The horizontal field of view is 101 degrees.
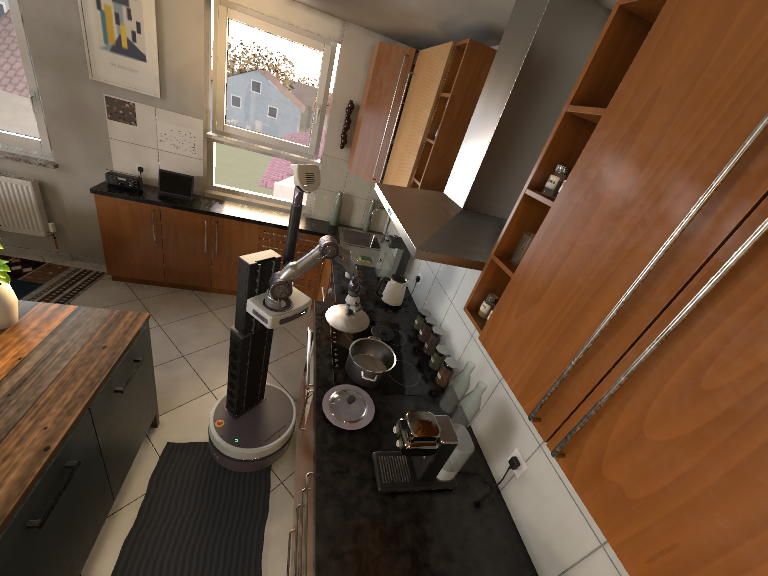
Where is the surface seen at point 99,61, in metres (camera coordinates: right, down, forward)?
(-2.105, -1.676, 2.335)

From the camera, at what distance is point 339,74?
104.53 inches

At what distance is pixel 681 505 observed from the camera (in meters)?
0.500

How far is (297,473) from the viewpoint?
1793mm

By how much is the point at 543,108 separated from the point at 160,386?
2774mm

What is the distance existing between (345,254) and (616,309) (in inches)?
43.03

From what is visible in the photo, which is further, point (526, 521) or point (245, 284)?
point (245, 284)

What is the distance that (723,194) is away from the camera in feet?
1.657

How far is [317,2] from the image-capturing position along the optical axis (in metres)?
2.202

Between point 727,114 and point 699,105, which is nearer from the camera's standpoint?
point 727,114

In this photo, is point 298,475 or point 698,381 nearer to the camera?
point 698,381

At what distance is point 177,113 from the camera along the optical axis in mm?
2593

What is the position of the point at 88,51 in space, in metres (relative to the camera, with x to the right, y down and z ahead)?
(-2.145, -1.717, 2.291)

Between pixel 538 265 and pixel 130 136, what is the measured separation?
330.1 centimetres

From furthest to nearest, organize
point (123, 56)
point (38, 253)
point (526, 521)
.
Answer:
point (38, 253)
point (123, 56)
point (526, 521)

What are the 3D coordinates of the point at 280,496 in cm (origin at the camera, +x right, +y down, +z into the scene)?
(-61.3, 123.5, 187.0)

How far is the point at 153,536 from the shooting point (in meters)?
1.563

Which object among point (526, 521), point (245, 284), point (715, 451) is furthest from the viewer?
point (245, 284)

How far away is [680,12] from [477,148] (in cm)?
68.5

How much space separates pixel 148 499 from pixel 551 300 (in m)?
2.183

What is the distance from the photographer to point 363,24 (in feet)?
7.882

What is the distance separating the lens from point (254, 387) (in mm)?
1947

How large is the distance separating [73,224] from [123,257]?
608mm
